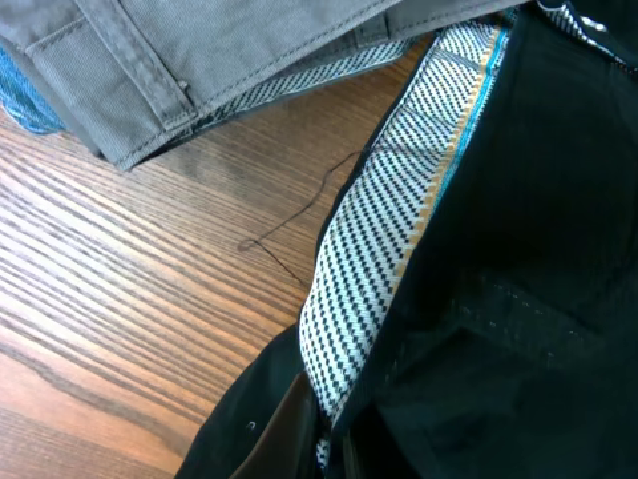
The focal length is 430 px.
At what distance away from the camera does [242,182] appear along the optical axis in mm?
218

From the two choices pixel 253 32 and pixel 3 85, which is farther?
pixel 3 85

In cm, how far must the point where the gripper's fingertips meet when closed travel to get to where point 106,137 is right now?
10.3

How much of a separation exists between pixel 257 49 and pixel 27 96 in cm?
10.4

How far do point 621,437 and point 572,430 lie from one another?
0.115ft

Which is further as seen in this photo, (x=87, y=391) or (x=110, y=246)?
(x=87, y=391)

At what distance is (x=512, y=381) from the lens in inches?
9.89

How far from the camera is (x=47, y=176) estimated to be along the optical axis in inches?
8.57

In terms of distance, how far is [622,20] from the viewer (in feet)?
0.639

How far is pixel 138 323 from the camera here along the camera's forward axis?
24.2cm

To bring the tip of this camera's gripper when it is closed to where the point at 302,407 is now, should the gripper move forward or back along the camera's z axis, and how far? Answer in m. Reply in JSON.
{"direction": "back", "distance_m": 0.020}

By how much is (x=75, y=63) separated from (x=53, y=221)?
12.4 centimetres

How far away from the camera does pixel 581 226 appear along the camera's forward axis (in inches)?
8.86

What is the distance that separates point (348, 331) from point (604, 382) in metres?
0.247

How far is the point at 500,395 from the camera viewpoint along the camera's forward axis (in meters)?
0.254

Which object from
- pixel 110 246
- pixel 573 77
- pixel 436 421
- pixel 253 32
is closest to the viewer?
pixel 253 32

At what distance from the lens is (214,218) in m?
0.224

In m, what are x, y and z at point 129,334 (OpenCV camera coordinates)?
(-0.106, 0.053, 0.244)

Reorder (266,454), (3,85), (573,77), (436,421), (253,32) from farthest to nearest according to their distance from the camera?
(436,421)
(573,77)
(3,85)
(253,32)
(266,454)

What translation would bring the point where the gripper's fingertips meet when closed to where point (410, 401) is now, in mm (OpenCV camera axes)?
(51, 61, 156)

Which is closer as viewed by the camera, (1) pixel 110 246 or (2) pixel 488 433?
(1) pixel 110 246

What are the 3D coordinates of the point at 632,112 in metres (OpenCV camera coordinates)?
(0.156, -0.063, 0.208)

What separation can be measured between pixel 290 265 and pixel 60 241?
0.120 m

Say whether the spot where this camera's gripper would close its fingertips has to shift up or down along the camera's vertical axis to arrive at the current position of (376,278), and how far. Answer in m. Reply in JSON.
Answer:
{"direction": "up", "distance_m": 0.026}

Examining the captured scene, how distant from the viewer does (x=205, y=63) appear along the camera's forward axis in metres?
0.133

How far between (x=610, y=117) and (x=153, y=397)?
29.2 centimetres

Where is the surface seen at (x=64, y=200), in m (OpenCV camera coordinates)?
(-0.129, -0.020, 0.221)
